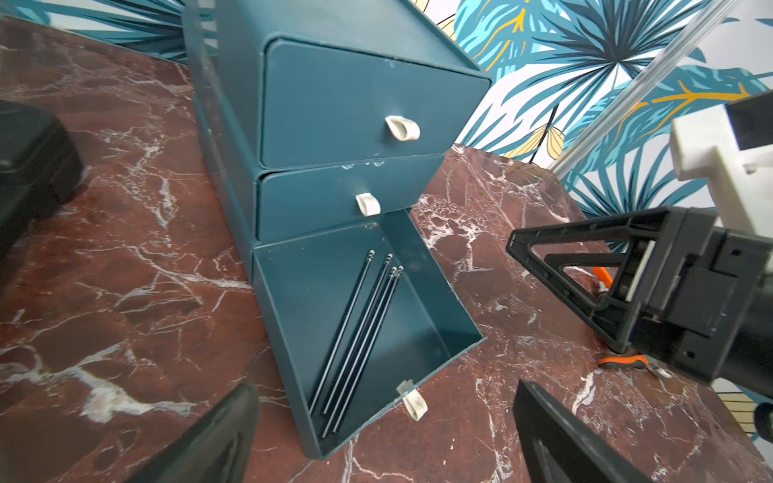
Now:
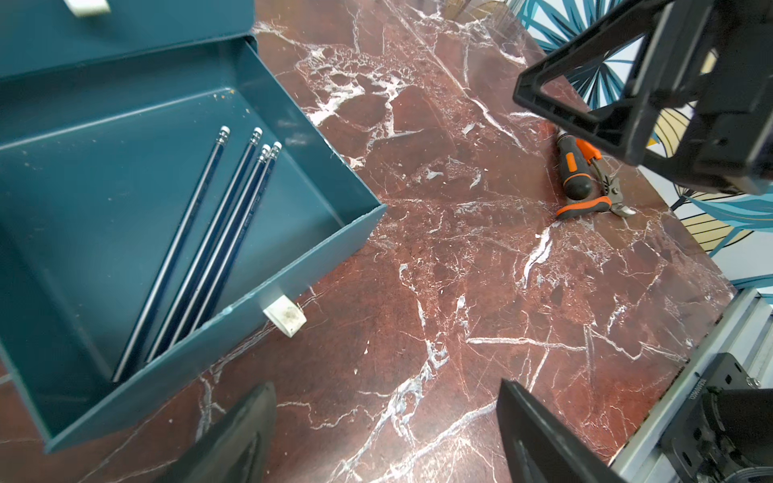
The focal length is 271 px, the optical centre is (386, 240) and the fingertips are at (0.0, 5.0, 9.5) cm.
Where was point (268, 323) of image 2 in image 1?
[399, 404]
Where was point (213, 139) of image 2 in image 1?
[364, 258]
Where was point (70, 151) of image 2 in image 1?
[291, 253]
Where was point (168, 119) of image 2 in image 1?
[340, 239]
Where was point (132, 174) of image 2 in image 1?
[320, 275]
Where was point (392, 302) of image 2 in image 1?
[471, 410]
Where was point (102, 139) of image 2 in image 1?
[307, 248]
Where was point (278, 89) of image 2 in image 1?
[413, 230]
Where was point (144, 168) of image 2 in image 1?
[326, 272]
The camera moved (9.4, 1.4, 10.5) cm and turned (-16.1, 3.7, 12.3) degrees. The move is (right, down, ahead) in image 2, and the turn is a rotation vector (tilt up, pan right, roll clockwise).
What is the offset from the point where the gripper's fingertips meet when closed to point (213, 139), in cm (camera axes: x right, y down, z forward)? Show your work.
Same point in image 1: (364, 258)
Lens distortion: small
With the camera's turn undone = (364, 258) rotated by (16.1, -3.7, -12.3) degrees = (342, 188)
Parallax in x = 342 - 213 = 129 px
Pixels from centre = 342 - 386 = -44 px
Depth = (focal length × move right - pixels from centre × move ahead) / parallax = (271 × 9.4 - (-44) × 10.5) / 129 = (2547.4 - (-462)) / 129 = 3009.4 / 129 = 23.3 cm
Right of the camera ≈ -14.9 cm
Down from the camera ≈ -8.1 cm
Offset = (right, down, depth) - fingertips = (-14.9, -8.1, 23.3) - (0.0, 5.0, 9.5) = (-14.9, -13.1, 13.8) cm
Would closing now pinch that exact spot? no
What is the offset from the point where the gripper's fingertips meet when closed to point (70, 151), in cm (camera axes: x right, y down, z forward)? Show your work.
Same point in image 1: (291, 253)
Lens distortion: small
With the camera's turn undone = (291, 253) rotated by (16.1, -3.7, -12.3) degrees = (266, 199)
Parallax in x = 266 - 70 = 196 px
Pixels from centre = 266 - 386 = -120 px
Depth = (focal length × move right - pixels from centre × move ahead) / parallax = (271 × 9.4 - (-120) × 10.5) / 196 = (2547.4 - (-1260)) / 196 = 3807.4 / 196 = 19.4 cm
Right of the camera ≈ -22.7 cm
Down from the camera ≈ -6.0 cm
Offset = (right, down, depth) - fingertips = (-22.7, -6.0, 19.4) - (0.0, 5.0, 9.5) = (-22.7, -11.0, 9.9) cm
Would closing now pinch that exact spot? no
